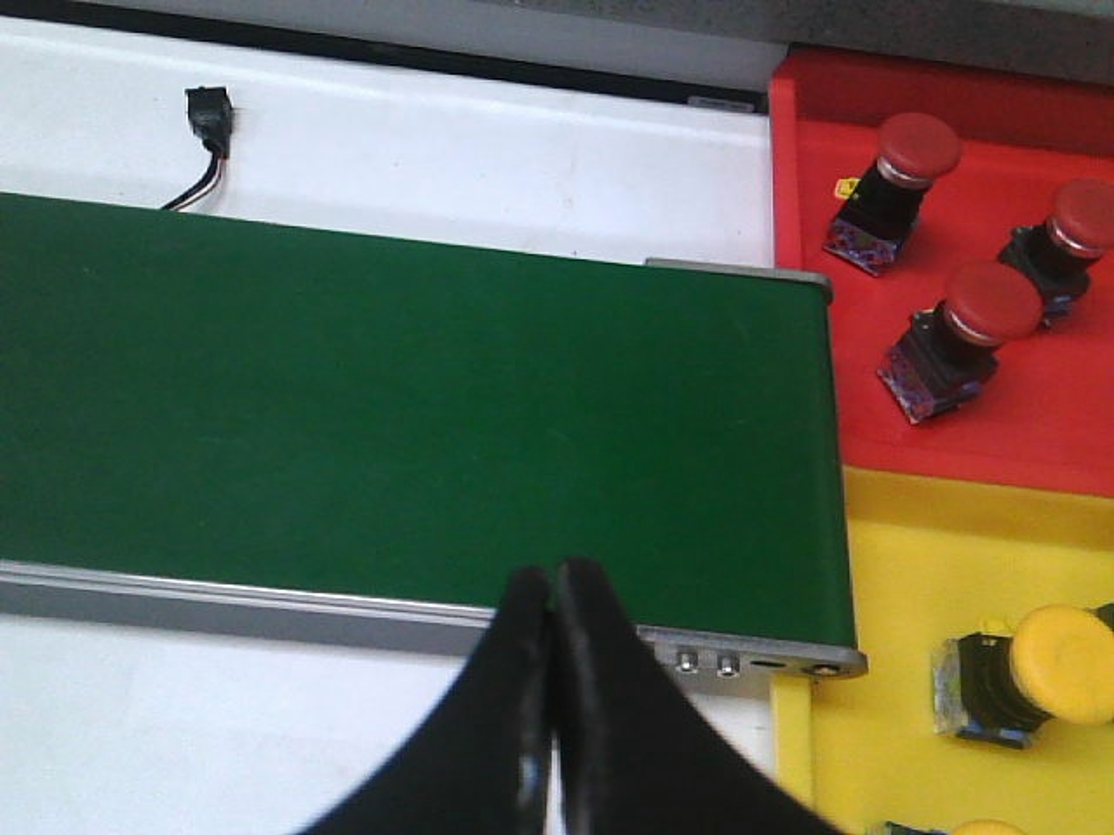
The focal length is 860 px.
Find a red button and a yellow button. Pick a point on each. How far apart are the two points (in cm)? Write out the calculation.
Red button: at (918, 143), depth ≈ 38.4 cm
Yellow button: at (1062, 651), depth ≈ 28.2 cm
Gap in the image plane ≈ 19.6 cm
Depth gap = 38.4 - 28.2 = 10.2 cm
Total distance = √(gap in the image plane² + depth gap²) = √(19.6² + 10.2²) = 22.1 cm
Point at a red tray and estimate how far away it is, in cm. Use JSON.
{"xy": [1038, 430], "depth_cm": 40.4}
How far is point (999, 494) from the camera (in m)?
0.36
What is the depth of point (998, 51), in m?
0.44
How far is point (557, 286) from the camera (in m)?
0.34
